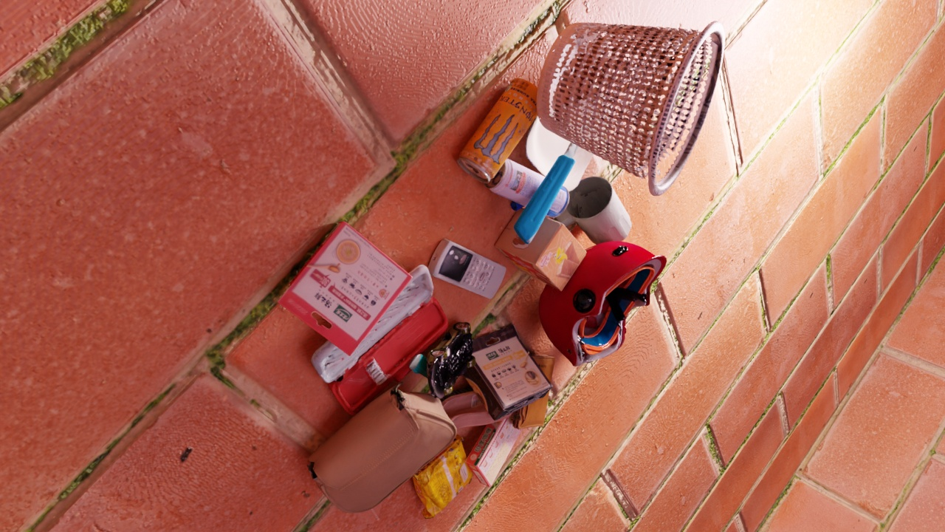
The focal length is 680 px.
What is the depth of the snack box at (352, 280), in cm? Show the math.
Edge pixels: (377, 247), (312, 328)
Actual size parallel to the image plane: about 12.9 cm
Apparent size = sqrt((377 - 312)^2 + (328 - 247)^2) = 104 px
Distance from the camera = focal length * actual size / apparent size = 680 * 12.9 / 104 = 84.3 cm
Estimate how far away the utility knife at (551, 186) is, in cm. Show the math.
Edge pixels: (576, 144), (518, 238)
Actual size parallel to the image plane: about 16.1 cm
Apparent size = sqrt((576 - 518)^2 + (238 - 144)^2) = 110 px
Distance from the camera = focal length * actual size / apparent size = 680 * 16.1 / 110 = 99.5 cm
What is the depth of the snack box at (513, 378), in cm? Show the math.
Edge pixels: (477, 336), (524, 407)
Actual size parallel to the image plane: about 13.9 cm
Apparent size = sqrt((524 - 477)^2 + (407 - 336)^2) = 85 px
Distance from the camera = focal length * actual size / apparent size = 680 * 13.9 / 85 = 111.2 cm
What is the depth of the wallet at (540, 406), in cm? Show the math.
Edge pixels: (547, 355), (525, 429)
Actual size parallel to the image plane: about 13.7 cm
Apparent size = sqrt((547 - 525)^2 + (429 - 355)^2) = 77 px
Distance from the camera = focal length * actual size / apparent size = 680 * 13.7 / 77 = 121.0 cm
